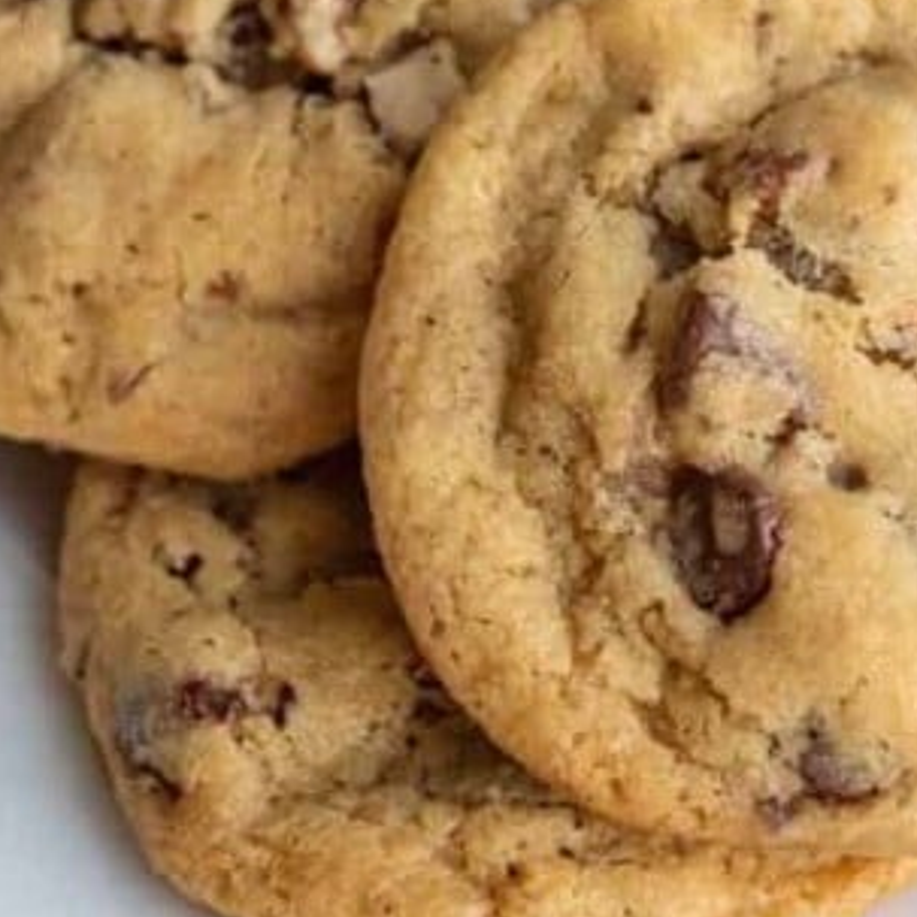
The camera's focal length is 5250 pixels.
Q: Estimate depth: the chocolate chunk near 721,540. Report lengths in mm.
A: 437 millimeters.
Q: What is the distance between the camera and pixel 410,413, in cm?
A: Approximately 44.6 centimeters.
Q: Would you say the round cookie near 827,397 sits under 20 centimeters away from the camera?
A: no
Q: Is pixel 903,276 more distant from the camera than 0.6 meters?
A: no
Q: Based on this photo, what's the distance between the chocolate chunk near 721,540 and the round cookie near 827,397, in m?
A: About 0.016 meters, straight-line.
